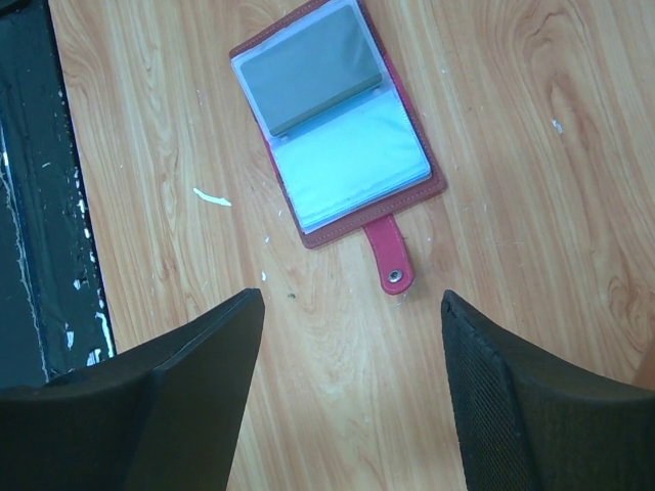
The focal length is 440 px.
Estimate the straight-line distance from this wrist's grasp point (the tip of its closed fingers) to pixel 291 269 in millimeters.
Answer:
167

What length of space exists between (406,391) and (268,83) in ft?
0.743

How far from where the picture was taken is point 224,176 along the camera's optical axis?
33.2 centimetres

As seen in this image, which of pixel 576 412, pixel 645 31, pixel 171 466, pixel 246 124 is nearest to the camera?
pixel 576 412

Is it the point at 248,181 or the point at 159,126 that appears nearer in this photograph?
the point at 248,181

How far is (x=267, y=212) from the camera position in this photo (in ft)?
1.051

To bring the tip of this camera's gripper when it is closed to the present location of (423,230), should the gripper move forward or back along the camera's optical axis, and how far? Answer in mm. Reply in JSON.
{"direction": "forward", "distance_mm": 136}

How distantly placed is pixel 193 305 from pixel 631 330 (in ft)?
0.963

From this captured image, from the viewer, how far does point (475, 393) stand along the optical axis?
9.9cm

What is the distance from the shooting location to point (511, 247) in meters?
0.267

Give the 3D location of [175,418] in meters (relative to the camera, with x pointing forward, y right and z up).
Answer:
(0.087, -0.029, -0.033)

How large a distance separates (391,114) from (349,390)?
18.6cm

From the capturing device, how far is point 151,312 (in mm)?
349

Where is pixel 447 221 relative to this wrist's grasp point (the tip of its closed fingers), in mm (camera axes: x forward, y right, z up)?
(131, 71, 34)

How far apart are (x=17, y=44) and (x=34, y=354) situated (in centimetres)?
26.3

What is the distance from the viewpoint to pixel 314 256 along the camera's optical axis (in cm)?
30.8

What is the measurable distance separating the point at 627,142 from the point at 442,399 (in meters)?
0.195

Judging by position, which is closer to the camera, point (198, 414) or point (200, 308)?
point (198, 414)

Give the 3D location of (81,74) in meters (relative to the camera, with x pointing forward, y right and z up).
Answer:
(0.376, -0.201, 0.141)

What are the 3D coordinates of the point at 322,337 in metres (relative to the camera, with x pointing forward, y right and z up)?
(0.305, -0.003, -0.063)

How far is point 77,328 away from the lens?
371mm

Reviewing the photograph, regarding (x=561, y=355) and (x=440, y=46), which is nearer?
(x=561, y=355)

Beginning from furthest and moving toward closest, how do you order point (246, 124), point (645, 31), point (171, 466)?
1. point (246, 124)
2. point (645, 31)
3. point (171, 466)

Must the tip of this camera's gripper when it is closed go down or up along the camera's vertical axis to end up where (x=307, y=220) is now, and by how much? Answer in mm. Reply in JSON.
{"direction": "up", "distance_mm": 36}

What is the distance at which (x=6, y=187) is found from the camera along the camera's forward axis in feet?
1.279

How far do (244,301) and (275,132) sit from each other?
0.198m

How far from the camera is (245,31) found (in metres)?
0.330
